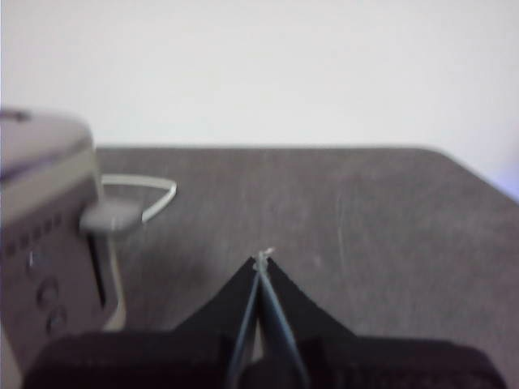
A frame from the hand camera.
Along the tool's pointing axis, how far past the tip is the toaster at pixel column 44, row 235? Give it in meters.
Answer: 0.051 m
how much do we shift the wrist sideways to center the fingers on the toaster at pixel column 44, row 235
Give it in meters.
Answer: left: 0.112 m
